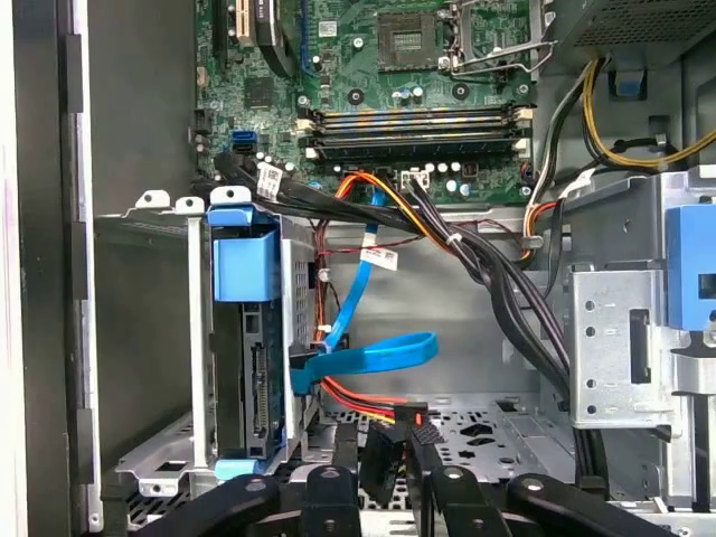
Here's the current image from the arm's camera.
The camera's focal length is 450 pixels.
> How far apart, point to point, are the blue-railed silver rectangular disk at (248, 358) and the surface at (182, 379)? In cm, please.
13.6
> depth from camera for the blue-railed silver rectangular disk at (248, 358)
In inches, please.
7.5
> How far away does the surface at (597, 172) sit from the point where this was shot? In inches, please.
9.6
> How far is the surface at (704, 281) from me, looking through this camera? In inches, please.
6.3
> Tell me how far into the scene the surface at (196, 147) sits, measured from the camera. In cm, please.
32.5
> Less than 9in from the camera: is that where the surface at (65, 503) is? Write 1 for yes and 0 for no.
1
